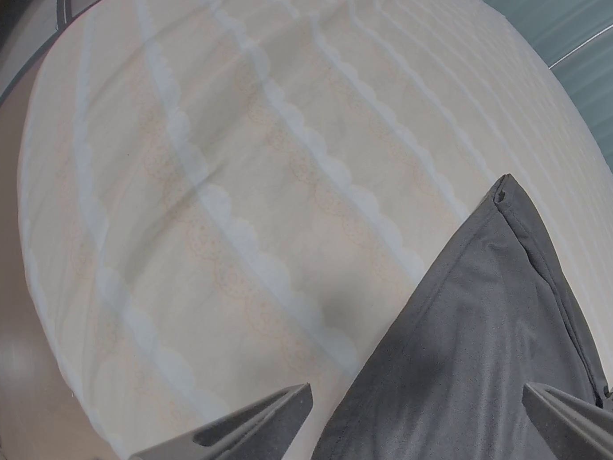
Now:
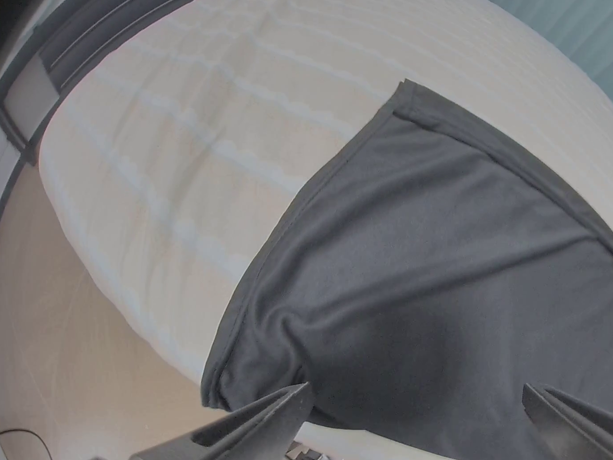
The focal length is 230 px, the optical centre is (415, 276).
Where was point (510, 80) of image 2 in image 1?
[562, 190]
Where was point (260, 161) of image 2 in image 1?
[262, 253]
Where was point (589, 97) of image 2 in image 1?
out of view
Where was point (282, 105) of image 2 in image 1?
[316, 159]
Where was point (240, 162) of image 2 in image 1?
[233, 244]
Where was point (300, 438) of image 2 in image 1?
out of view
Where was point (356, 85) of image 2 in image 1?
[419, 161]
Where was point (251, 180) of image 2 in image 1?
[243, 284]
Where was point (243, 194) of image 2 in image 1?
[229, 306]
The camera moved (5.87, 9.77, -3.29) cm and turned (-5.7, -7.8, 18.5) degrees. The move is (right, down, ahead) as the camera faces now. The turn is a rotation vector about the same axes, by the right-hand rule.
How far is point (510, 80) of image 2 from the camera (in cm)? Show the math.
Same point in image 1: (562, 190)
Lens distortion: too large to triangulate
Estimated depth ≈ 32.8 cm
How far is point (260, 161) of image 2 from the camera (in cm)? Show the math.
Same point in image 1: (262, 253)
Lens distortion: too large to triangulate
Estimated depth ≈ 15.9 cm
